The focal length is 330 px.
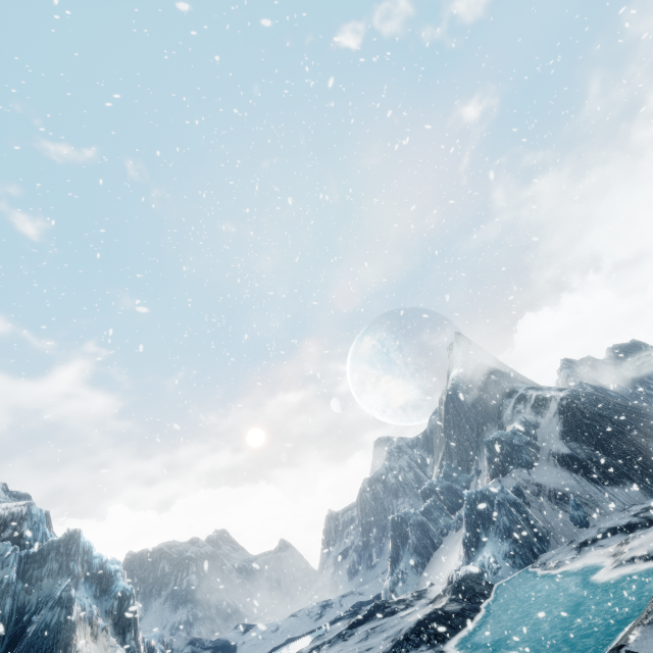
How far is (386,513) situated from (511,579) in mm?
63489

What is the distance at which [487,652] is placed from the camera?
41.5 ft

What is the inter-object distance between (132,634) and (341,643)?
16120mm

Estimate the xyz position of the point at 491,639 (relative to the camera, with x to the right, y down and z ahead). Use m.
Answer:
(7.12, 13.51, 14.11)

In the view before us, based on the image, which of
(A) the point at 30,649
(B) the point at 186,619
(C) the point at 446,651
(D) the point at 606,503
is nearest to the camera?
(C) the point at 446,651

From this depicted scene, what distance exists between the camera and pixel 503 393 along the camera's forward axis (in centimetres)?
4925

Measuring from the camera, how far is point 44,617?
20.9 metres

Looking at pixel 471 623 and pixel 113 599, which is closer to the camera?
pixel 471 623

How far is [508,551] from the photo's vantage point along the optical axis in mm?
24969

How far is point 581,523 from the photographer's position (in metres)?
25.2

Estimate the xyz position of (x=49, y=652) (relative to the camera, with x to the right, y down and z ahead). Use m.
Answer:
(-16.72, 19.67, 19.70)

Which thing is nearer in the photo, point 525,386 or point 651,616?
point 651,616

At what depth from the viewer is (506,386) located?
163 ft

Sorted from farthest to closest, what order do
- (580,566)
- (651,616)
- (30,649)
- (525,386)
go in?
(525,386) → (30,649) → (580,566) → (651,616)

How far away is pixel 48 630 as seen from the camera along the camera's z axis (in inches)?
804

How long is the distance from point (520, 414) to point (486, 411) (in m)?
9.82

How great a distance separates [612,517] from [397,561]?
927 inches

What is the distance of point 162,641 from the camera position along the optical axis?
95.3 ft

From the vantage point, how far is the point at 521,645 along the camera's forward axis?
1227cm

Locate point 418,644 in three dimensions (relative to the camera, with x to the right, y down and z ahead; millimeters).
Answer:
(4397, 15134, 15547)

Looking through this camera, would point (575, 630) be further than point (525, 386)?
No

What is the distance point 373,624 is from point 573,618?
1725cm

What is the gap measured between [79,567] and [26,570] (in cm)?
336
